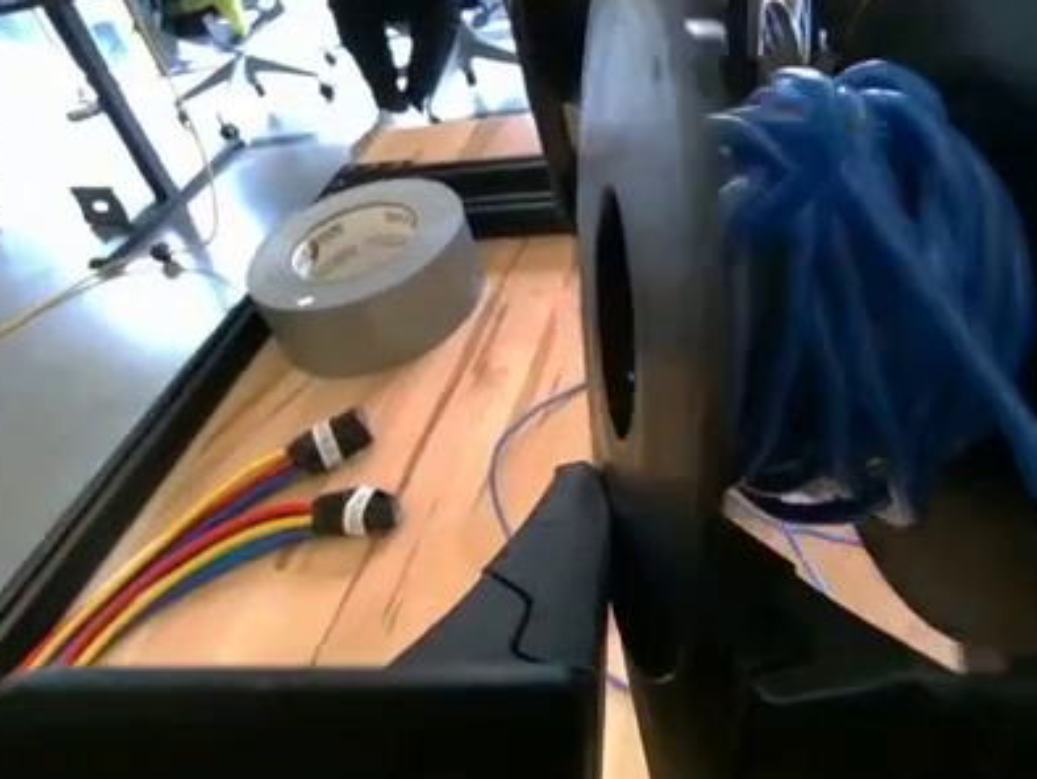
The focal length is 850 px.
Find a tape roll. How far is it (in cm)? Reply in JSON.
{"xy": [364, 267], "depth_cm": 50.3}
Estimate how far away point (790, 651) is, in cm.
6.1
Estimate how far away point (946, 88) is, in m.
0.103
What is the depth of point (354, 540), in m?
0.395
